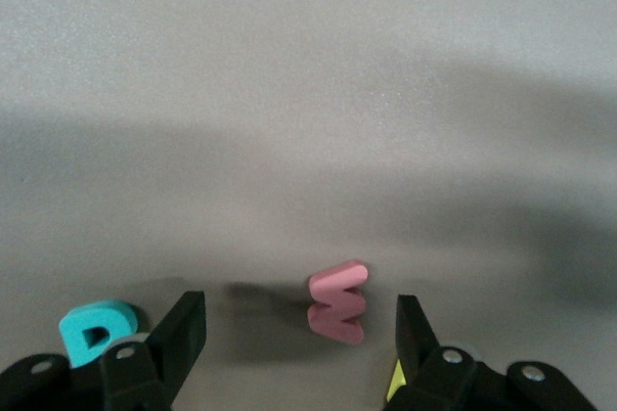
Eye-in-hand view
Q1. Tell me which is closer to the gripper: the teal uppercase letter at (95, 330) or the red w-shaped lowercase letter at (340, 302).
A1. the red w-shaped lowercase letter

